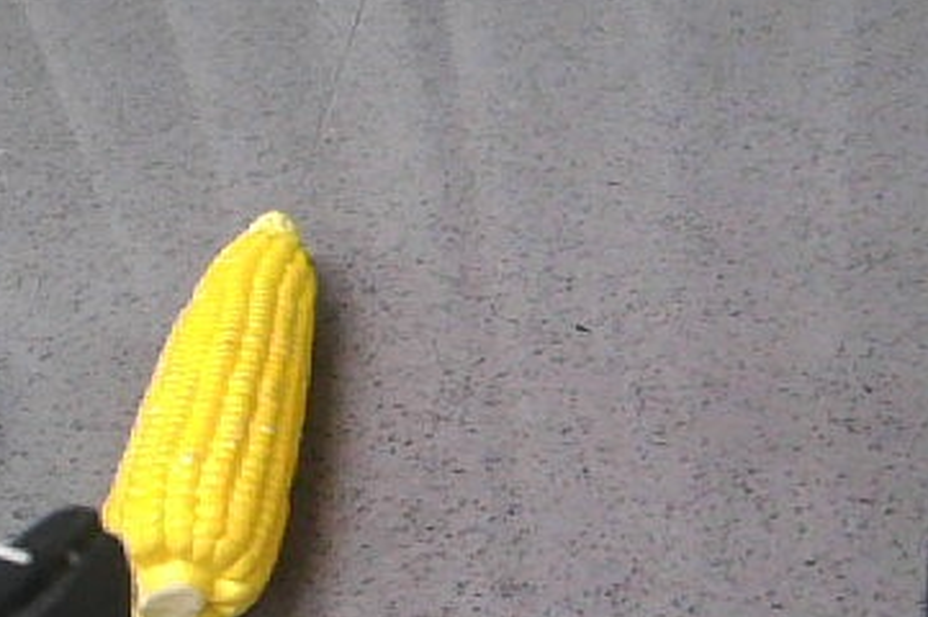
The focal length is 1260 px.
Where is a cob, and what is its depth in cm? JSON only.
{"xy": [199, 497], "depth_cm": 33.7}
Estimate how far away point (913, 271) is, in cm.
45.3
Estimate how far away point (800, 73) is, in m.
0.581
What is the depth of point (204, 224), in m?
0.530
